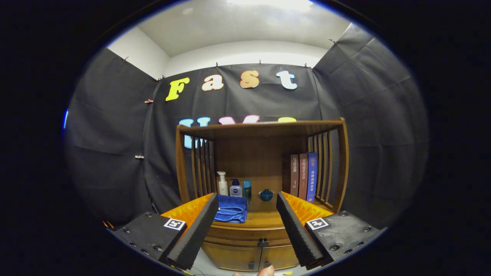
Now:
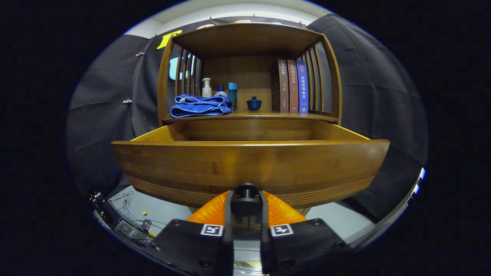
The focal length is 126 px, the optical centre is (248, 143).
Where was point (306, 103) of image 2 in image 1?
[313, 194]
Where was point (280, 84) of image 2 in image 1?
[291, 181]
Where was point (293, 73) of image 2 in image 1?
[304, 169]
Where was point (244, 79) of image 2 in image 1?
[256, 165]
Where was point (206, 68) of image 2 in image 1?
[218, 151]
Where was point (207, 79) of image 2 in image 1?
[222, 174]
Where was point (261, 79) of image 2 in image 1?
[273, 166]
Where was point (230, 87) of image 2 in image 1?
[245, 185]
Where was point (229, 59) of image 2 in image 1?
[241, 142]
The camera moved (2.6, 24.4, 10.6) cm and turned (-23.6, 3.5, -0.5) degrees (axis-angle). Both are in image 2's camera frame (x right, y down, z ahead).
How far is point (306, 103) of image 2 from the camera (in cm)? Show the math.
In image 1: (313, 194)
Lens distortion: too large to triangulate
Depth by eye ~ 44.9 cm
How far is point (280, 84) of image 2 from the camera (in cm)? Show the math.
In image 1: (291, 181)
Lens distortion: too large to triangulate
Depth by eye ~ 43.8 cm
